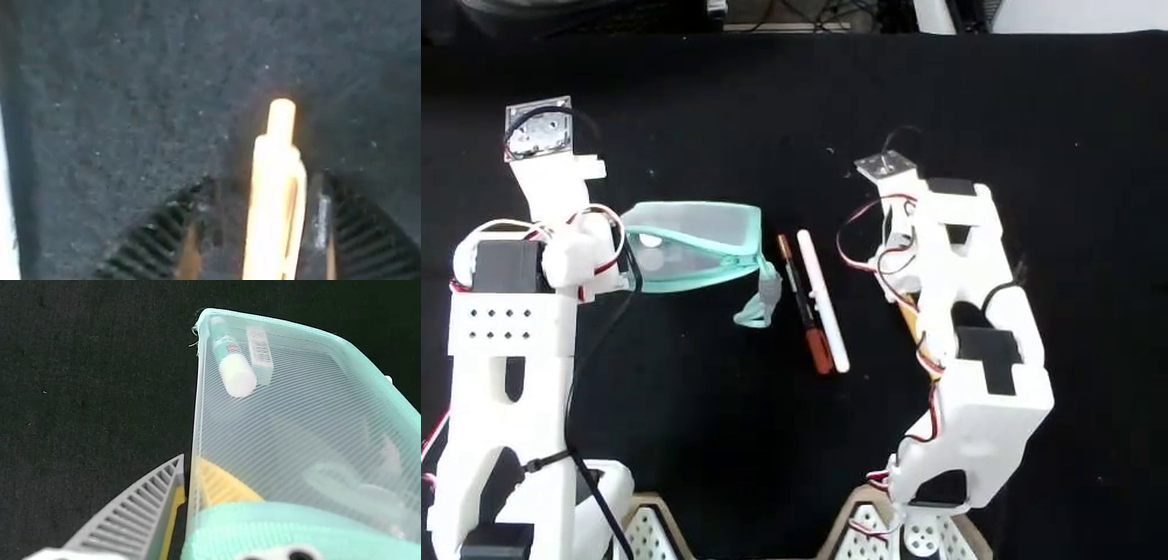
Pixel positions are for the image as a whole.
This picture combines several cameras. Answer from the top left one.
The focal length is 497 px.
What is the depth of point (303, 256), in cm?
13.7
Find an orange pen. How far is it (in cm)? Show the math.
Position in the image: (271, 242)
Edge pixels: (245, 245), (298, 250)
Size in the image = √((298 - 245)² + (250 - 245)²) = 53 px
Physical size ≈ 1.4 cm
Depth = focal length × physical size / size in the image = 497 × 1.4 / 53 = 13.1 cm
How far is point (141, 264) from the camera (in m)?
0.098
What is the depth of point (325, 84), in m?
0.112
